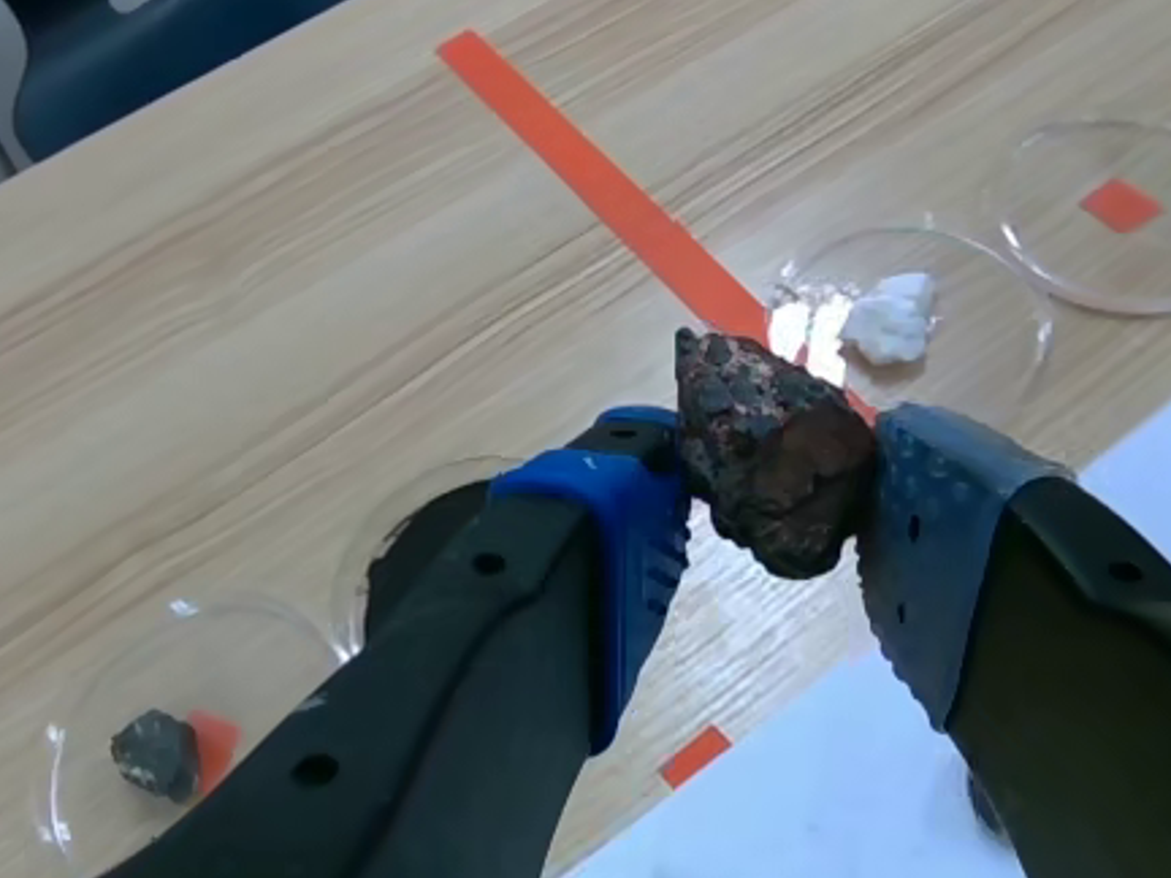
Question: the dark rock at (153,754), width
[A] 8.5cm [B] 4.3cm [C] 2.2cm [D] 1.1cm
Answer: C

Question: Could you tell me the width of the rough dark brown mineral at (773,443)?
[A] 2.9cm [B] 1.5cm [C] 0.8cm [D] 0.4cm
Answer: A

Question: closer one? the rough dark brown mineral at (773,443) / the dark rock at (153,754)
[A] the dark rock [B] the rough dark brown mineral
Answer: B

